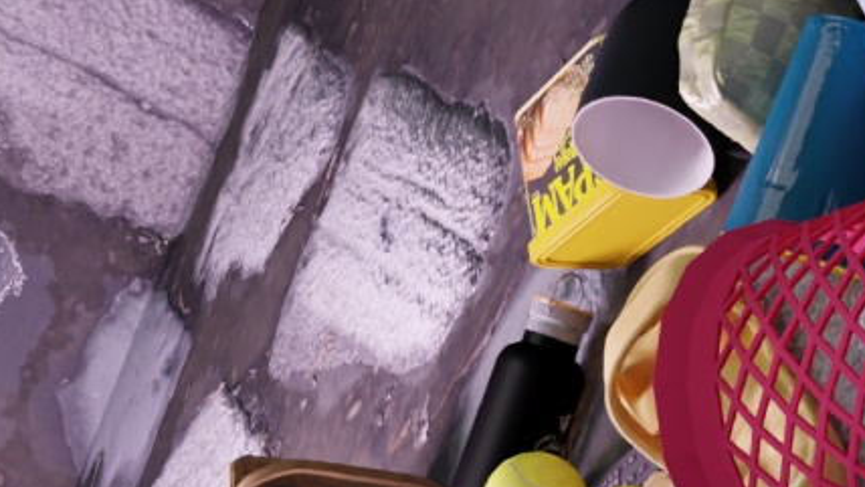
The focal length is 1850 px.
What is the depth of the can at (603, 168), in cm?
117.6
